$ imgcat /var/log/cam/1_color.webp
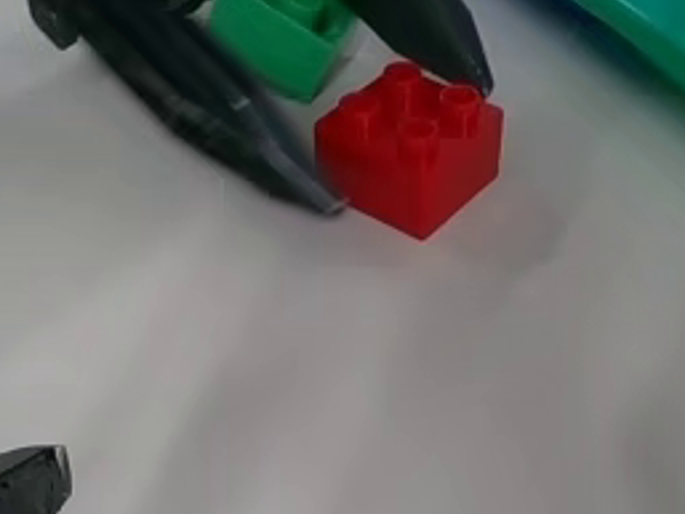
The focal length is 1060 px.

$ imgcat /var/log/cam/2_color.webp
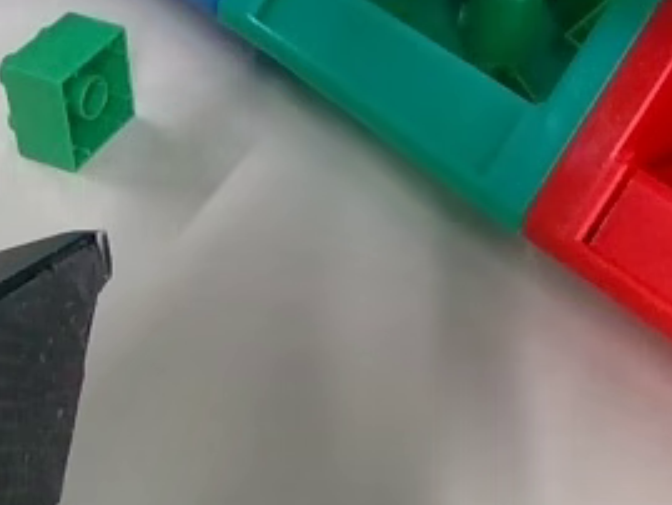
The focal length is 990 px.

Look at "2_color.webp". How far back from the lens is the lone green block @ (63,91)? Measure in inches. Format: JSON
{"value_in": 10.3}
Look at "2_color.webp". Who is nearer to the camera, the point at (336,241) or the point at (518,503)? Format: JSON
{"value": "point at (518,503)"}
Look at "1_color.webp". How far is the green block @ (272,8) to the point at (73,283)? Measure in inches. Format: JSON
{"value_in": 3.3}
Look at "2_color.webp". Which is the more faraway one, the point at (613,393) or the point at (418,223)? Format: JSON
{"value": "point at (418,223)"}
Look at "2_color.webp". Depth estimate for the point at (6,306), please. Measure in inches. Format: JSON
{"value_in": 3.1}
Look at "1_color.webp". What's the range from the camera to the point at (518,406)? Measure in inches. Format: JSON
{"value_in": 8.4}
